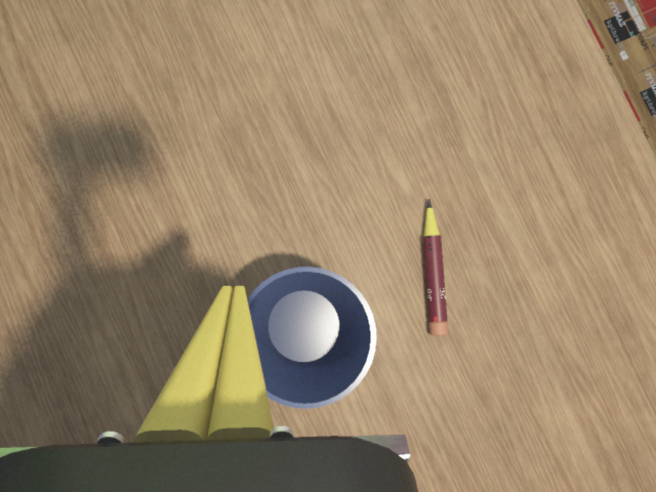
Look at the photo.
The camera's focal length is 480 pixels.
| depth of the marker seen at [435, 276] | 37.0 cm |
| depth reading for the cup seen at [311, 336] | 37.0 cm |
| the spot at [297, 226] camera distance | 38.0 cm |
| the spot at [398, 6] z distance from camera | 40.0 cm |
